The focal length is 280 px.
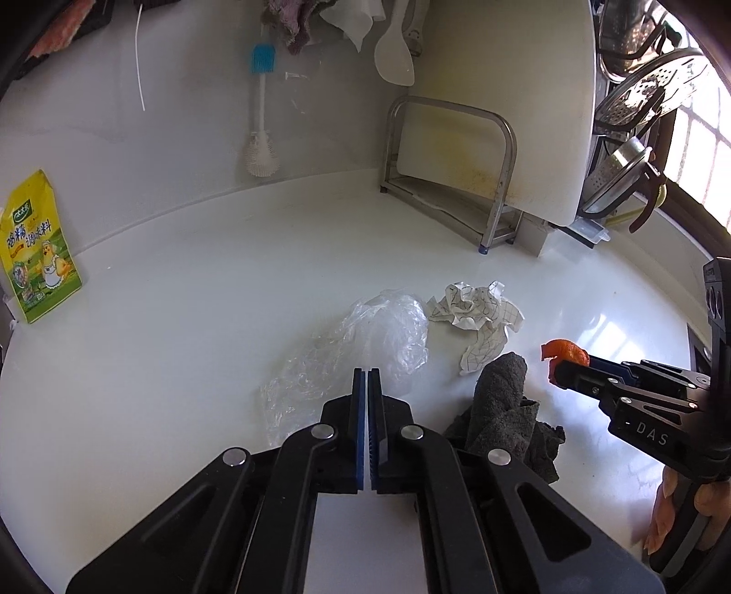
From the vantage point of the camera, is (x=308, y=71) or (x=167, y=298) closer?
(x=167, y=298)

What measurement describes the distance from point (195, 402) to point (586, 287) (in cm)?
45.3

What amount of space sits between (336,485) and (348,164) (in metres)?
0.43

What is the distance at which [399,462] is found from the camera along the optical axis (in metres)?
0.07

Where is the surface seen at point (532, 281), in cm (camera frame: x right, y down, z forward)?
(19.8, -2.9, 29.0)

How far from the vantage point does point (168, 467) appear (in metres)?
0.12

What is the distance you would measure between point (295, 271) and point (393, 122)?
28.4 cm

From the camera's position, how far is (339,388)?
169mm

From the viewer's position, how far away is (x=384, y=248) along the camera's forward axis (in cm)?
30.8

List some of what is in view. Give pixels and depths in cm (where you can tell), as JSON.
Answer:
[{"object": "clear crumpled plastic bag", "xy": [365, 343]}, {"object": "metal rack", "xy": [452, 173], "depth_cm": 32.1}]

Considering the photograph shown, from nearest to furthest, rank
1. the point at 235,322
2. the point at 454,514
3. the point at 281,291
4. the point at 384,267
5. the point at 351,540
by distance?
the point at 454,514
the point at 351,540
the point at 235,322
the point at 281,291
the point at 384,267

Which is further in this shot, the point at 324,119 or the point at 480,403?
the point at 324,119

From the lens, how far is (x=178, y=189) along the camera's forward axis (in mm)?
274

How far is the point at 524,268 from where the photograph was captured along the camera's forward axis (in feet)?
1.01

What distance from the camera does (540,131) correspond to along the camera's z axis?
206mm

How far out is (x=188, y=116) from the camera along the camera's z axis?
22.4 cm

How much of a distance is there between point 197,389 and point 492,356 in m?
0.21

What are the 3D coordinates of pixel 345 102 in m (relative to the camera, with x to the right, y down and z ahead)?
(-0.029, -0.287, 0.319)
